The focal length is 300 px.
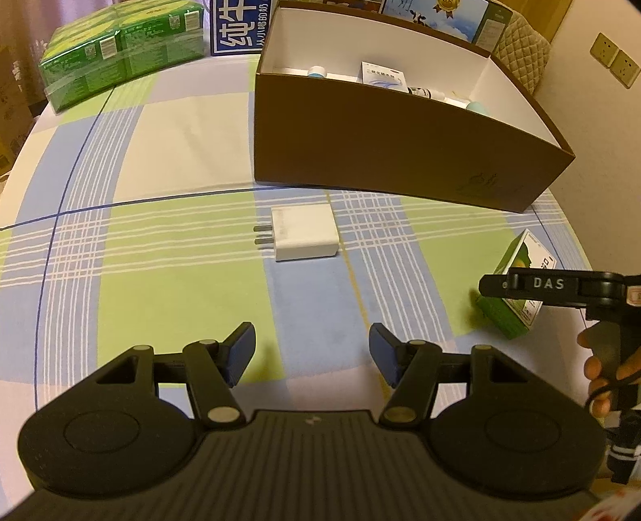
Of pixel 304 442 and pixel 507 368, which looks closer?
pixel 304 442

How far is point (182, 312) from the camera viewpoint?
212 millimetres

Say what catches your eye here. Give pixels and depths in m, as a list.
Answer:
- white charger (302, 237): 0.233 m

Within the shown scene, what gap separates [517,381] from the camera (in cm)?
6.9

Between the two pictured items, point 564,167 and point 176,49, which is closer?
point 564,167

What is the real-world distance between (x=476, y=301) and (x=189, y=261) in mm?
261

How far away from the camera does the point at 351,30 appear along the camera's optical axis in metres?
0.332

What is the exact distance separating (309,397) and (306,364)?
25 mm

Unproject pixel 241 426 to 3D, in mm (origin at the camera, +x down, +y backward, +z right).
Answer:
(37, -58, -17)

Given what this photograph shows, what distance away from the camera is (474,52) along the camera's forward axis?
1.132 feet

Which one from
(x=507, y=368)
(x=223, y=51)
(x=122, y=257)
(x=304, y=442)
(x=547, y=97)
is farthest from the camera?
(x=547, y=97)

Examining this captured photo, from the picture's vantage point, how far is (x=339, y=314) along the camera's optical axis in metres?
0.235

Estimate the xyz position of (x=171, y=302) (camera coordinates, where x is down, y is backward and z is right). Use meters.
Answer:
(0.033, -0.215, -0.117)

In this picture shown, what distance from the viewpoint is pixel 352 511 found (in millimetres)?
36

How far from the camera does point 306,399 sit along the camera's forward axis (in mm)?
199

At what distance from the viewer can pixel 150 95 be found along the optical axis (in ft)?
1.063

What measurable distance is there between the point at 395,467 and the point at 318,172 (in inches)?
10.10

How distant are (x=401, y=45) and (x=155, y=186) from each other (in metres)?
0.386
